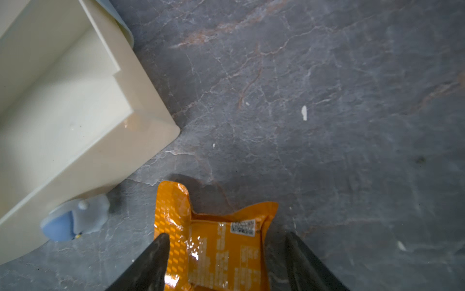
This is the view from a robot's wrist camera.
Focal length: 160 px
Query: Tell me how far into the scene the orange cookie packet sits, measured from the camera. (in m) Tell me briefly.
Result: Estimated at 0.089m.
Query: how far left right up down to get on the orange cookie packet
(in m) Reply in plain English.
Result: 0.006m to the left and 0.003m down to line up with the orange cookie packet.
